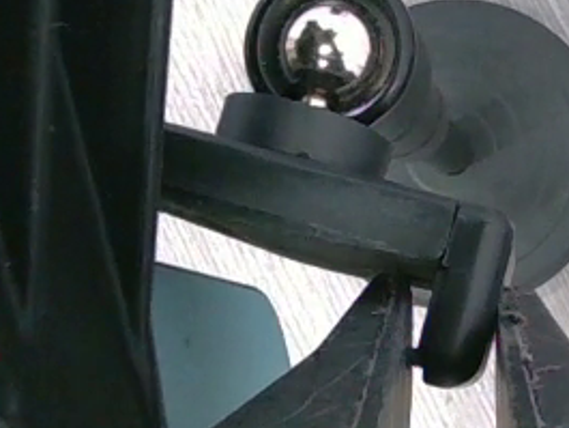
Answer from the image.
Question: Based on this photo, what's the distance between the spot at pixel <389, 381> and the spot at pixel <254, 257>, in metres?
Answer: approx. 0.262 m

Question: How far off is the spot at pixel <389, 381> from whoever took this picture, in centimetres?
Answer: approx. 10.4 cm

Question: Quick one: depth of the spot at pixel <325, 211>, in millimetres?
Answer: approx. 130 mm

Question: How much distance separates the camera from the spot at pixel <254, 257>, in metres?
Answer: approx. 0.365 m

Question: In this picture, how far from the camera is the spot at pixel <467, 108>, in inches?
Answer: approx. 12.9 in

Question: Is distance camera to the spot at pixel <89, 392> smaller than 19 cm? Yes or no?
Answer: yes

